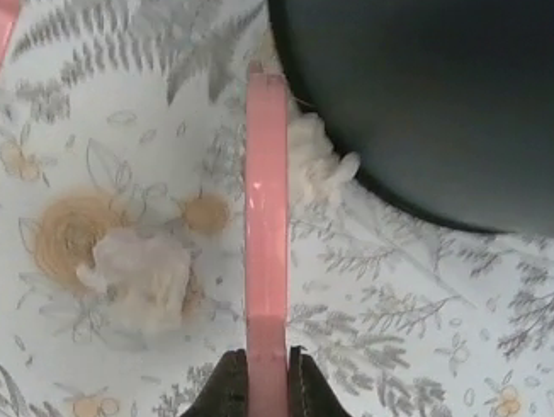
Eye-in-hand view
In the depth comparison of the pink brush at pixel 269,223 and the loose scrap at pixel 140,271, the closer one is the pink brush.
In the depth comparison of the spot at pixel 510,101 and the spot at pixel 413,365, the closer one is the spot at pixel 510,101.
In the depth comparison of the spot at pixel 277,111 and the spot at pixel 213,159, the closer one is the spot at pixel 277,111.
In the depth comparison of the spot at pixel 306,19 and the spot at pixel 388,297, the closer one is the spot at pixel 306,19.
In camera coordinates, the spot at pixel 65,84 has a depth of 29.2 cm.
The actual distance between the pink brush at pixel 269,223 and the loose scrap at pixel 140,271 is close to 16.9 cm.
